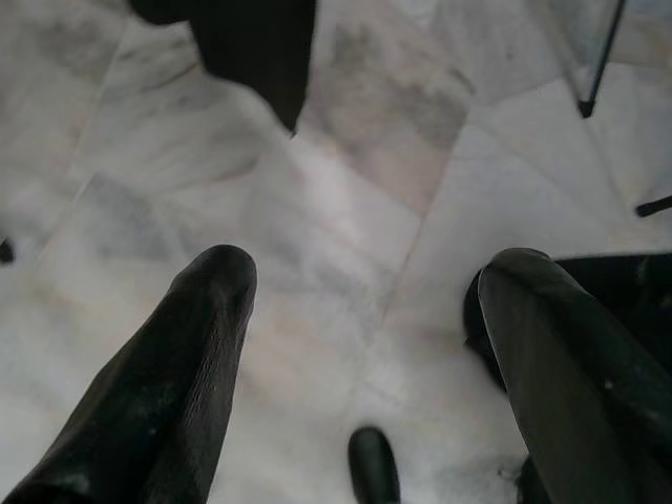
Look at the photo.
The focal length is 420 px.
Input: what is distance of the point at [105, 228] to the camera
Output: 67.4 centimeters
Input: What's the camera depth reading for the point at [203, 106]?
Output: 77.9 centimeters
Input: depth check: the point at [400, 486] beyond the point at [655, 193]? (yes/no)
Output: No
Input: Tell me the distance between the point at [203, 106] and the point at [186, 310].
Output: 79.7 centimeters
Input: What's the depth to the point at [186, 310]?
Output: 7.0 centimeters
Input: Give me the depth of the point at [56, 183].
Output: 69.6 centimeters
